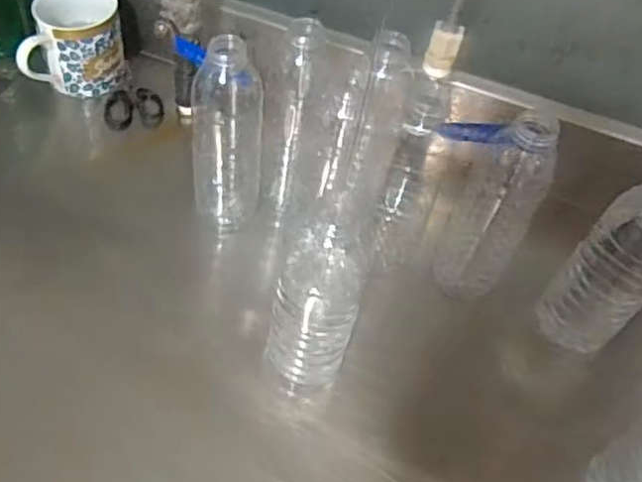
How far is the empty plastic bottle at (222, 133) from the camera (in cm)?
59.9
